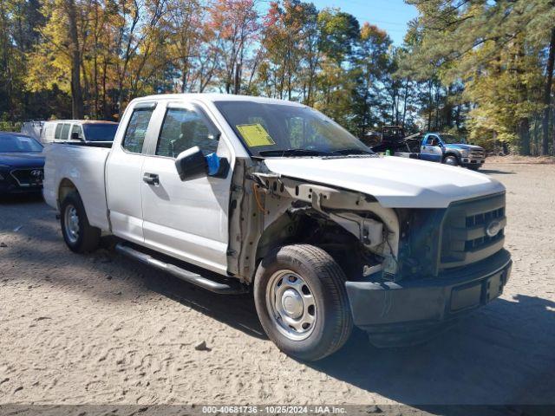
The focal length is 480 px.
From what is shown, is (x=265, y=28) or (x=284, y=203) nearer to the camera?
(x=284, y=203)

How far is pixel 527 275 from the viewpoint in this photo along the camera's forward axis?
210 inches

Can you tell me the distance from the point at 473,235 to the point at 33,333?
3465 millimetres

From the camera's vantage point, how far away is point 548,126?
27.1m

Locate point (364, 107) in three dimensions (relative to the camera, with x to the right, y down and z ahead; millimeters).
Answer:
(8651, -10028, 47188)

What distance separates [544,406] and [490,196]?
1.41 meters

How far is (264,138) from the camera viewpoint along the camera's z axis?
13.1 ft

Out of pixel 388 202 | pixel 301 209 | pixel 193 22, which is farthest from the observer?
pixel 193 22

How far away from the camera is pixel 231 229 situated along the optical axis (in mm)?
3770

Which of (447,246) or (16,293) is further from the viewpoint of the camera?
(16,293)

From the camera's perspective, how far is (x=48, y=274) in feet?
17.4

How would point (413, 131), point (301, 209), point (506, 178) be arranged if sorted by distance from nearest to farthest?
point (301, 209), point (506, 178), point (413, 131)

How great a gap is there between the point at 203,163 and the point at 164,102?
127cm

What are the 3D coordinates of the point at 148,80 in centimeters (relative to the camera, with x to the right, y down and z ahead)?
(-732, -727, 2702)

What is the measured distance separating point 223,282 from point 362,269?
5.62 feet

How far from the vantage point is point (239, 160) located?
12.0ft

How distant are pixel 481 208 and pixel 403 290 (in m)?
0.92

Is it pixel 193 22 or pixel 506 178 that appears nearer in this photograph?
pixel 506 178

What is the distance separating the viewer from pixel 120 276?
5.31 metres

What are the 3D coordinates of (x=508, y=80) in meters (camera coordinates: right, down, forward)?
(13.75, -7.61, 28.28)

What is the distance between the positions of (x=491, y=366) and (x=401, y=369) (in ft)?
2.10

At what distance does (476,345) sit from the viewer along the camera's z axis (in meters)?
3.70

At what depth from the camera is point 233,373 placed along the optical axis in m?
3.29
